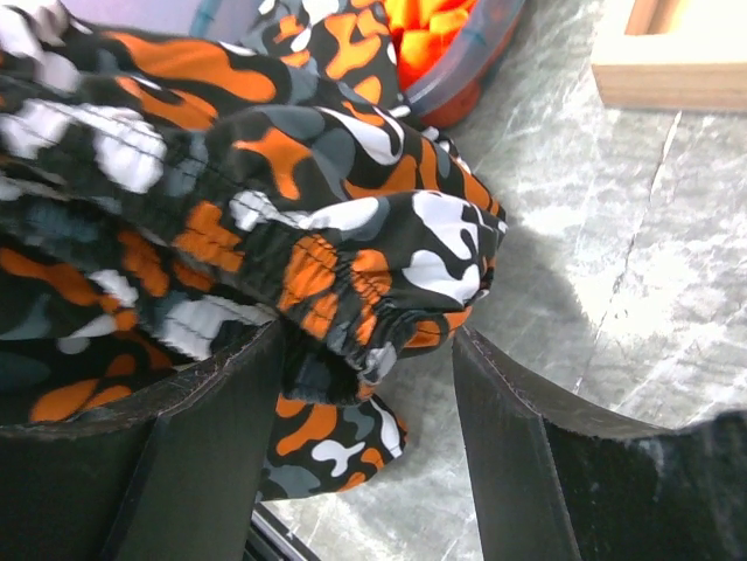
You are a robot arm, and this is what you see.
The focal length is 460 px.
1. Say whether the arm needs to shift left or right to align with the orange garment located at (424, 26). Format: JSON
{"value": "right"}
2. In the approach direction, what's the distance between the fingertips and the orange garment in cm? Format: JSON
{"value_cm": 25.8}
